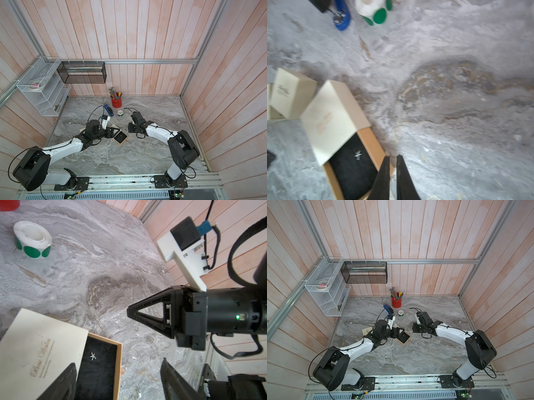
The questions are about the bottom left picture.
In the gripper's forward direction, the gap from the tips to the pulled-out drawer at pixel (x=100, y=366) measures 6.5 cm.
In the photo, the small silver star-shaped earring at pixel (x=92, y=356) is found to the left of the gripper.
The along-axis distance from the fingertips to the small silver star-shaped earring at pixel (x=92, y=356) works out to 7.1 cm.
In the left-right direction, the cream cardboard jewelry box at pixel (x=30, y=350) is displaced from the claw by 10.1 cm to the left.
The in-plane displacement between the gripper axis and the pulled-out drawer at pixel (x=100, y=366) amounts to 3.1 cm to the left and 9.2 cm down.
